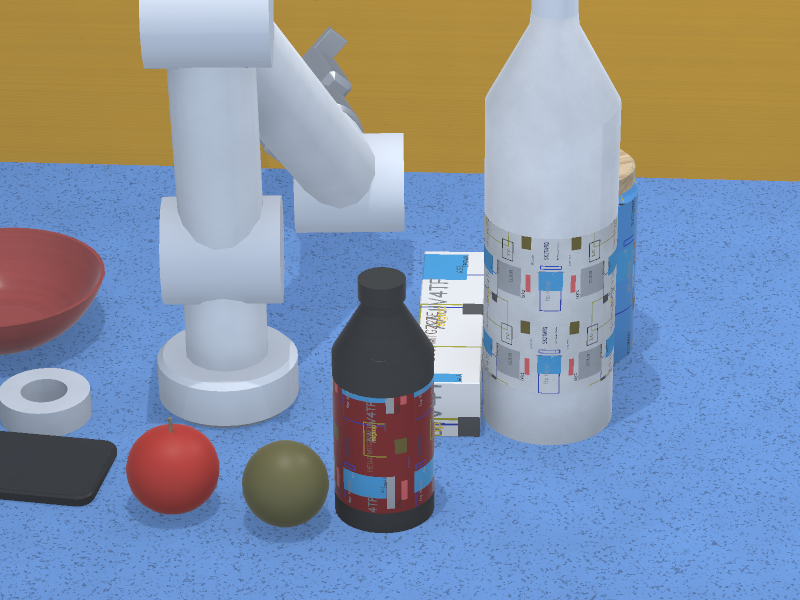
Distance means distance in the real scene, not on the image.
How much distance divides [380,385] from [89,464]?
0.754 ft

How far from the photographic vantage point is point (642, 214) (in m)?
2.17

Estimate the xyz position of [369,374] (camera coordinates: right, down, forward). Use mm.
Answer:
(-19, 46, 1717)

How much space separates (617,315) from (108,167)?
0.52m

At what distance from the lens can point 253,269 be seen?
184.0 cm

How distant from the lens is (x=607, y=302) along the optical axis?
1.84 meters

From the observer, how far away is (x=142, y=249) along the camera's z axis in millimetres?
2124

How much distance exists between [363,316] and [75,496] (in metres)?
0.23

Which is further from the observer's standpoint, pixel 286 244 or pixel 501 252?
pixel 286 244

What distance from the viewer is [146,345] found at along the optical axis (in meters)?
1.99

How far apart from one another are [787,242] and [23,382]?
0.60 meters

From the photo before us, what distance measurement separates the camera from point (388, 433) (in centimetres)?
173.6

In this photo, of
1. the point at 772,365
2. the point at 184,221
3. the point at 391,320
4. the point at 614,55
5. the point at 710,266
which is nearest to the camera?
the point at 391,320

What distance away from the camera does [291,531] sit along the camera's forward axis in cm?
177.3

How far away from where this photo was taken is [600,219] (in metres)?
1.80

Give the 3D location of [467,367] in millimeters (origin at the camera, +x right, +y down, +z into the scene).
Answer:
(45, 45, 1873)

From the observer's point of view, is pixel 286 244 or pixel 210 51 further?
pixel 286 244
